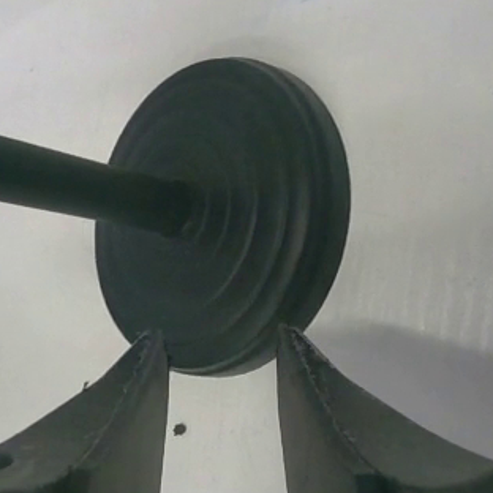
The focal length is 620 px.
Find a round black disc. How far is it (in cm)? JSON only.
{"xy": [234, 127], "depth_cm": 19.9}
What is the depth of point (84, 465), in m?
0.073
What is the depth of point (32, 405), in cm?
29.7
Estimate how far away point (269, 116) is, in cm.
19.2
